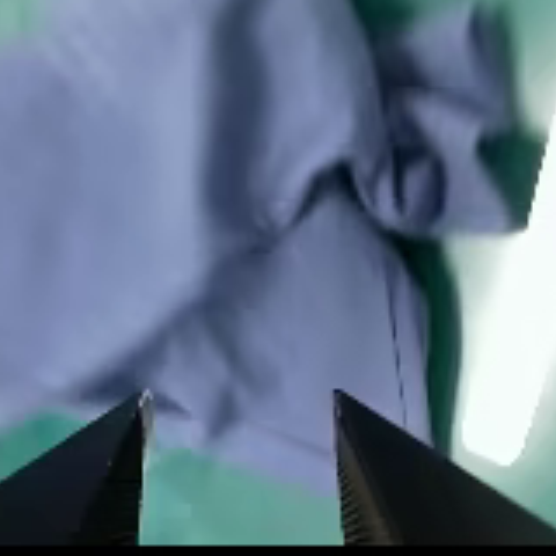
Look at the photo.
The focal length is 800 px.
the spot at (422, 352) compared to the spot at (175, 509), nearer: the spot at (422, 352)
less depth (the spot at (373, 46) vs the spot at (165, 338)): the spot at (373, 46)
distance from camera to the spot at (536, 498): 32.0 cm
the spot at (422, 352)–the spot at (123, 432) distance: 21.6 cm
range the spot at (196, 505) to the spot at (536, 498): 18.4 cm
